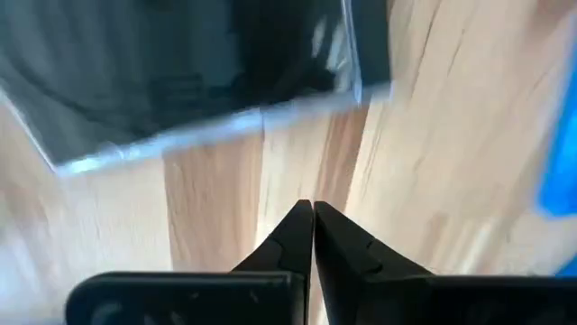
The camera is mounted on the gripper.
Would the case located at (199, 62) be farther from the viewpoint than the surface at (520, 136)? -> no
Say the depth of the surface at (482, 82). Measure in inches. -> 4.8 inches
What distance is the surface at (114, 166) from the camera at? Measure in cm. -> 12.5 centimetres
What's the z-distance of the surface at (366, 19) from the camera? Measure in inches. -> 4.2 inches
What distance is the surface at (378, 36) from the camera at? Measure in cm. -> 11.0 centimetres
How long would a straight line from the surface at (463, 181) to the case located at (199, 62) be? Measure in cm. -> 13.1 centimetres
